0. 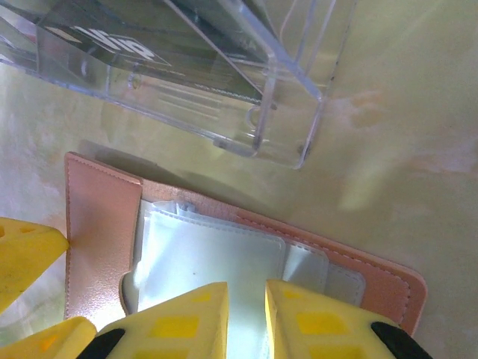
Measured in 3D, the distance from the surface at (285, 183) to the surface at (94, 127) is 105 millimetres.
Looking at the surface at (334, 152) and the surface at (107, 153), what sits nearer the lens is the surface at (334, 152).
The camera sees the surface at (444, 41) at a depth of 67 millimetres.
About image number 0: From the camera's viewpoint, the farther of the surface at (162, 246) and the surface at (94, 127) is the surface at (94, 127).
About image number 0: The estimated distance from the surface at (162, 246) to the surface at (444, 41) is 108 millimetres.
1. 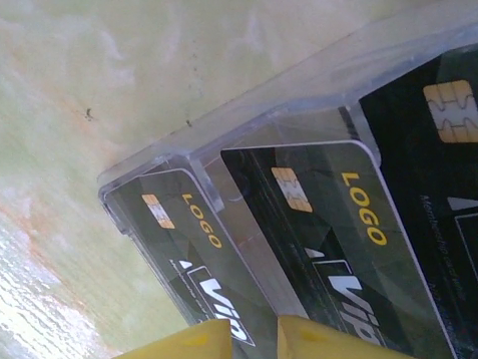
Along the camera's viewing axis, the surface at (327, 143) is 66 millimetres out.
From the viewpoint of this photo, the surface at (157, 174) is 93 millimetres away.
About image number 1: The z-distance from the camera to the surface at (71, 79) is 118 millimetres.
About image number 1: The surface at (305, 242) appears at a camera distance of 91 millimetres.
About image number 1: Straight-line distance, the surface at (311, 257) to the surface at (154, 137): 64 millimetres.
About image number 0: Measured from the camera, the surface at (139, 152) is 129 millimetres away.
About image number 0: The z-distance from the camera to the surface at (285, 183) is 92 millimetres.
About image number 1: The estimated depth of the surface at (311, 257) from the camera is 92 millimetres.
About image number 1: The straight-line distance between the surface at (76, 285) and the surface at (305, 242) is 83 millimetres.
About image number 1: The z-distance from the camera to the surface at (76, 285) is 131 millimetres.
